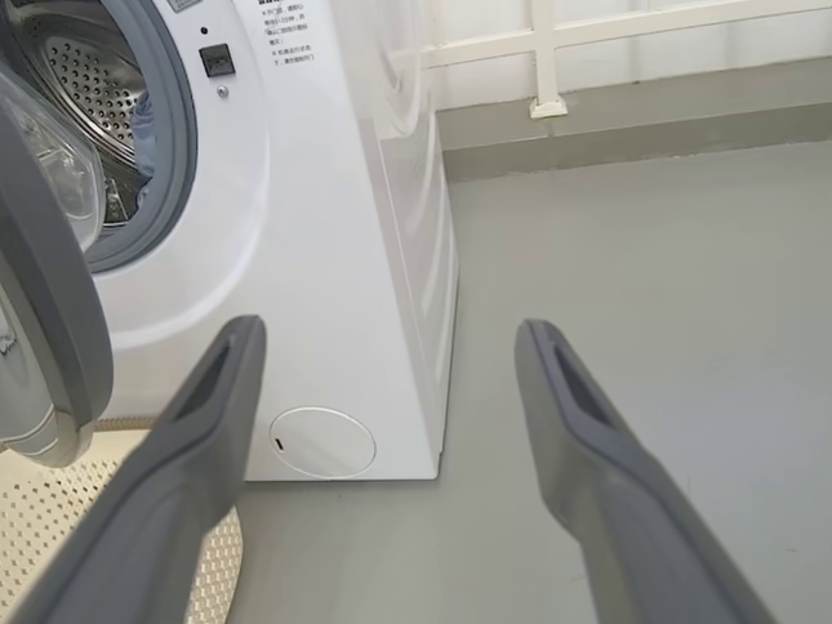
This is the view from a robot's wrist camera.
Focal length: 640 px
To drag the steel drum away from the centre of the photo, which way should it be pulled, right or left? left
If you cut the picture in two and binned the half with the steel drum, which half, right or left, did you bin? left
